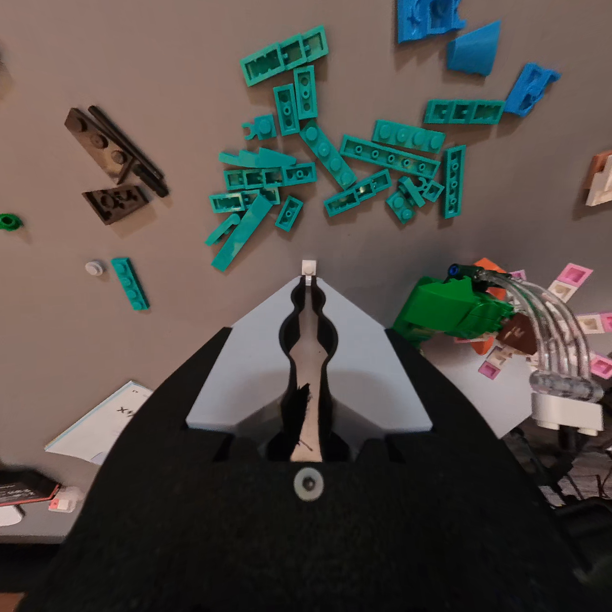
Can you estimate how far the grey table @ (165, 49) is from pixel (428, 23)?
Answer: 0.097 m
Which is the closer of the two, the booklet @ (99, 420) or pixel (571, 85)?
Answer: Pixel (571, 85)
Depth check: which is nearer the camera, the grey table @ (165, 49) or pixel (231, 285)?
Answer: The grey table @ (165, 49)
